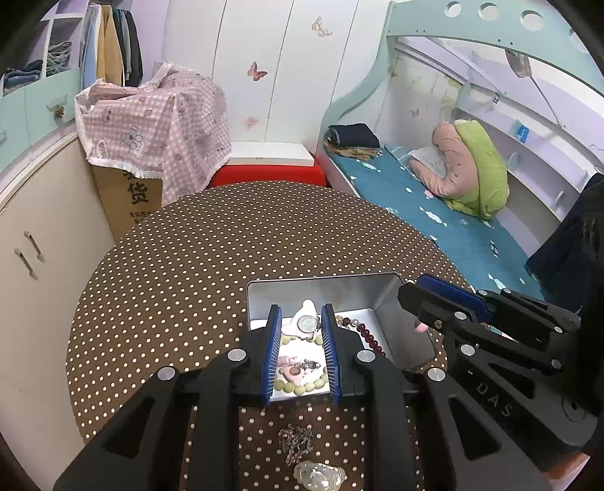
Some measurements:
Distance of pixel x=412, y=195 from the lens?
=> 1199 mm
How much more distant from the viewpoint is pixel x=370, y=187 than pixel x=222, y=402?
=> 1094 mm
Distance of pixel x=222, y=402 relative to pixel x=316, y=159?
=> 1737 mm
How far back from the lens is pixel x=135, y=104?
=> 529 mm
